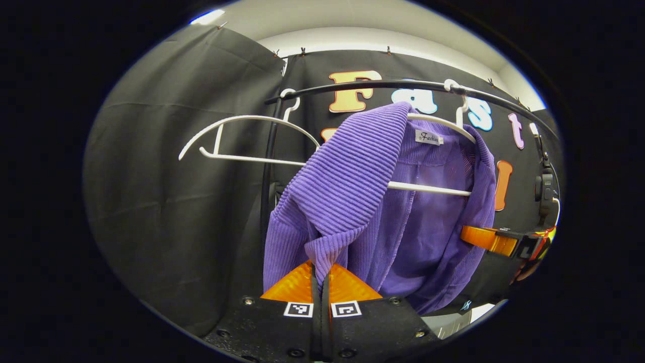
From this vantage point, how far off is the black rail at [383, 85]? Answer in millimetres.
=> Somewhere near 213 millimetres.
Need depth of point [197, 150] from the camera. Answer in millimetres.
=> Close to 474 millimetres.
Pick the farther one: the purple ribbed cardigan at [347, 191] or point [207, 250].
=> The farther one is point [207, 250].
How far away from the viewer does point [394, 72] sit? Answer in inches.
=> About 25.2 inches.
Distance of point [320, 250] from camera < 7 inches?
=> yes
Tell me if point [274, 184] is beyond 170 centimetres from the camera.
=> no
